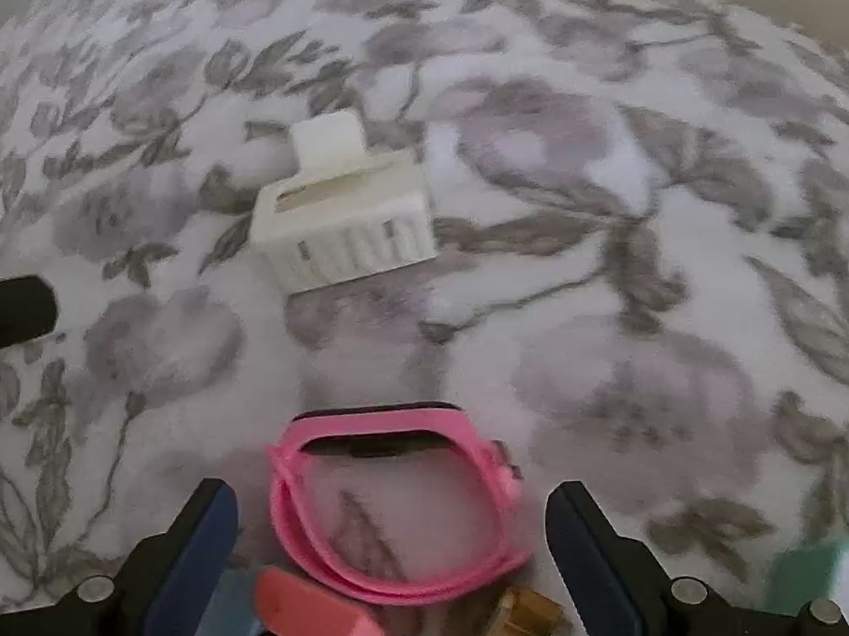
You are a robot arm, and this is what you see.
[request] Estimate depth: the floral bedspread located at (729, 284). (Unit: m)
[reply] Roughly 0.140m.
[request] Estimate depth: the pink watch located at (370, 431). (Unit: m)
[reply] Roughly 0.124m.
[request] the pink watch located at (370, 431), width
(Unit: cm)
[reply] About 6.0cm.
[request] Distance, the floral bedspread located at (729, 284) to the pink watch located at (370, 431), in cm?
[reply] ~12.3cm
